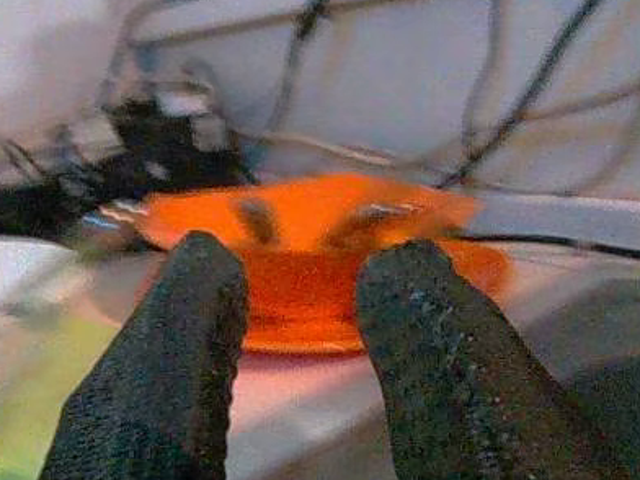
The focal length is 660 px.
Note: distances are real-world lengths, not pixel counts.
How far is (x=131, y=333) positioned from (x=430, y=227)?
27.6 cm

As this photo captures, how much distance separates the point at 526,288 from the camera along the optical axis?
411 mm

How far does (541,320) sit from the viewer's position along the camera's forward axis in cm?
36.1

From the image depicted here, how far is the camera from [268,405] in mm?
282

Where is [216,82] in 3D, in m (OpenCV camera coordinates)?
(-0.122, -0.183, 0.746)

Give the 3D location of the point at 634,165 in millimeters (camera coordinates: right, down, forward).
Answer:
(205, -49, 447)

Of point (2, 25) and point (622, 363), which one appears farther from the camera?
point (2, 25)

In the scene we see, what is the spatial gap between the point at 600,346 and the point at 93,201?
1.441ft

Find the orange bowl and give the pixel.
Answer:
(306, 232)

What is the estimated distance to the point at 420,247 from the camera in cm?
9.9

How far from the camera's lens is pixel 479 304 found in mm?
83

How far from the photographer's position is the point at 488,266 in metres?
0.383

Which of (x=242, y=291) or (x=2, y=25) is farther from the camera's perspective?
(x=2, y=25)

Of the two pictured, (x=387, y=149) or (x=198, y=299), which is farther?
(x=387, y=149)

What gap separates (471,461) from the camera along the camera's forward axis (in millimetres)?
66

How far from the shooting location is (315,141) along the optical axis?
632 mm

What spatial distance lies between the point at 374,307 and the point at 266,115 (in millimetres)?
604

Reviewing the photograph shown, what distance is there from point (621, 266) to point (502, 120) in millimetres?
134
